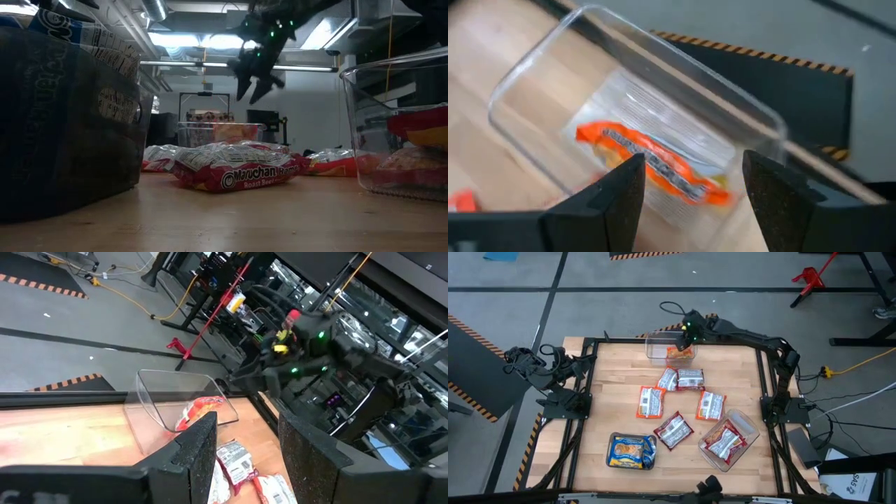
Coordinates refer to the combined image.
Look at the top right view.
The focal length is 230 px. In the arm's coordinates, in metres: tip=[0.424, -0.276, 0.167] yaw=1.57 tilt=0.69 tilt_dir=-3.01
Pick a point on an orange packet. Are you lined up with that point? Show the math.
Orange packet: pixel (651, 164)
Going straight down, the gripper lands at: (694, 187)
Offset right in the picture ~ -0.052 m
Offset up in the picture ~ 0.026 m
Picture right, in the arm's axes = (cos(yaw), sin(yaw)) = (cos(1.57), sin(1.57)) = (0.001, 1.000)
Picture up, in the arm's axes = (-sin(yaw), cos(yaw)) = (-1.000, 0.001)
Move = offset right * picture right + offset up * picture up = -0.052 * (0.001, 1.000) + 0.026 * (-1.000, 0.001) = (-0.026, -0.052) m
Target = tip + move = (0.424, -0.276) + (-0.026, -0.052) = (0.398, -0.328) m
Length of the move = sqrt((-0.026)**2 + (-0.052)**2) = 0.058 m
Lined up (within 0.02 m)? 0.058 >= 0.02, so no
